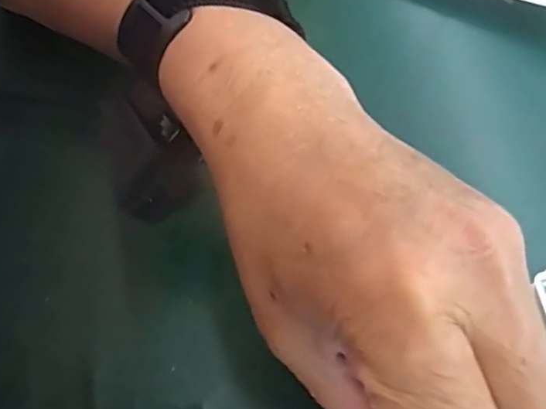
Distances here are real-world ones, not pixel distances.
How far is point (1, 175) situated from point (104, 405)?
13.0cm

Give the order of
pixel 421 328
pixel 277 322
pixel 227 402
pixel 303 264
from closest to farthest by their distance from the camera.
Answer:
1. pixel 421 328
2. pixel 303 264
3. pixel 277 322
4. pixel 227 402

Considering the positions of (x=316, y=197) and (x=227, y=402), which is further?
(x=227, y=402)

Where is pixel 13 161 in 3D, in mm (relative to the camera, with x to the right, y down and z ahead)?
(-133, -25, 323)

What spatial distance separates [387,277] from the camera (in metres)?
0.136

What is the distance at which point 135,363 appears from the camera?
281mm

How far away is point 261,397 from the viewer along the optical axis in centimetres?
27.9

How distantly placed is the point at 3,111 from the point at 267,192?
0.220 m

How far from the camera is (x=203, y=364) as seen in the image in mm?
283

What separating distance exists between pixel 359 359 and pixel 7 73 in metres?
0.283

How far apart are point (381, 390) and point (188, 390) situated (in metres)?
0.156

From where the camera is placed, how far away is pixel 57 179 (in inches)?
12.63

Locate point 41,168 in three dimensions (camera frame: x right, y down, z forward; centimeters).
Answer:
(-12.0, -2.1, 32.3)

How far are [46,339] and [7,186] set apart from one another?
8.4 cm

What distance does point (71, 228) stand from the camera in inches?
12.17

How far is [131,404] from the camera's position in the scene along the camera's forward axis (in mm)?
275

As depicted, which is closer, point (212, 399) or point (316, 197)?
point (316, 197)

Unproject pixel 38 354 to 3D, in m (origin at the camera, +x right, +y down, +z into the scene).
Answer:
(-0.101, 0.064, 0.283)

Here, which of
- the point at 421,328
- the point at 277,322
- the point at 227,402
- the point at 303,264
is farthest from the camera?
the point at 227,402

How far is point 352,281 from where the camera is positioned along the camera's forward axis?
14.2 cm

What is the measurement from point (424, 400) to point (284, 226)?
58 mm

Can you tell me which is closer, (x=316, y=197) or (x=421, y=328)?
(x=421, y=328)

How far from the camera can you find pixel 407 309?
0.133m
